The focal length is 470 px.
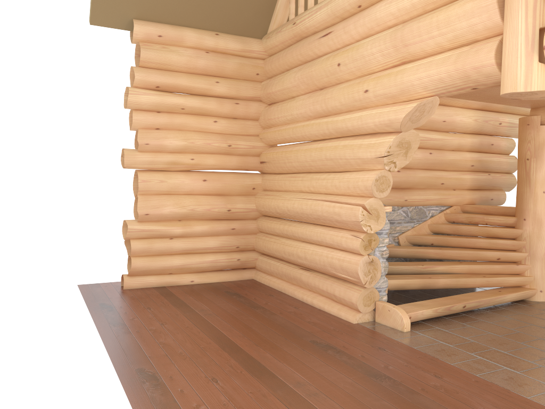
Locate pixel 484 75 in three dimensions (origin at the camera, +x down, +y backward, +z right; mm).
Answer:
(-1202, -4412, 1983)

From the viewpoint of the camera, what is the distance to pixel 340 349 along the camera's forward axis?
5119 millimetres

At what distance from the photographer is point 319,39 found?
692 cm

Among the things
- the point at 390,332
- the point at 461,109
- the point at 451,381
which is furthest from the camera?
the point at 461,109

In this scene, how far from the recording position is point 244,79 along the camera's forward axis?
335 inches

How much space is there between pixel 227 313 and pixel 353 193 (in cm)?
236

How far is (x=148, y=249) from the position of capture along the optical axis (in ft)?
25.9

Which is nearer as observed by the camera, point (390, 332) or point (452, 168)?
point (390, 332)

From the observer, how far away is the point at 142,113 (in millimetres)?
7719

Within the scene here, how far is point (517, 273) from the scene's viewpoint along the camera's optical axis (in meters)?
7.55

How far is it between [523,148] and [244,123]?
15.3 feet

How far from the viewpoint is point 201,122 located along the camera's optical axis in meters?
8.15

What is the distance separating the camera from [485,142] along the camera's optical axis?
8.71 metres

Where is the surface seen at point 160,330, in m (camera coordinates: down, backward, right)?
(1.51, -5.65, -1.34)

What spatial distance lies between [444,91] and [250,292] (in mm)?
4393

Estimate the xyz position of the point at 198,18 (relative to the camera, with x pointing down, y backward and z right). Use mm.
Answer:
(-3125, -7951, -1242)

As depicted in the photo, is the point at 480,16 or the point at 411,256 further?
the point at 411,256

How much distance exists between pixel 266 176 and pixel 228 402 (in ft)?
17.3

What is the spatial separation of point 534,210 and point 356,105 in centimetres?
357

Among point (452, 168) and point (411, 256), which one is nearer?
point (411, 256)

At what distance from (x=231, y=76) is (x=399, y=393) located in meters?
6.08

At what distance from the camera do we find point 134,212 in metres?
8.11

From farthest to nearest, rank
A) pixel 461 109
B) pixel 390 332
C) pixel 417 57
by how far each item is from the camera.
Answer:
1. pixel 461 109
2. pixel 390 332
3. pixel 417 57
